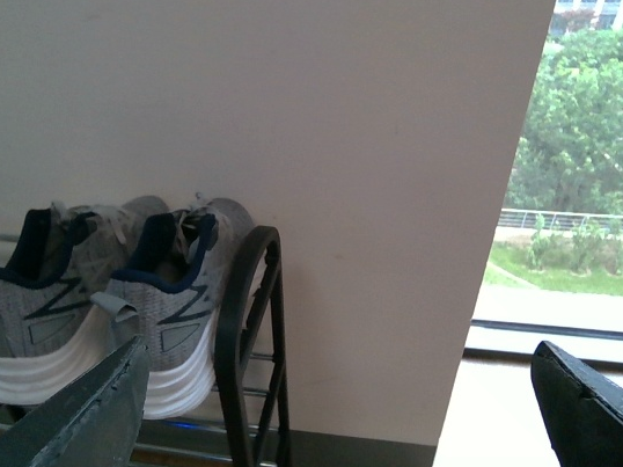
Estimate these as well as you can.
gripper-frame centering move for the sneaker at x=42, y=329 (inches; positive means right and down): -7.8, 5.8
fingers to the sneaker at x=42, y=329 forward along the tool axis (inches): 7.2
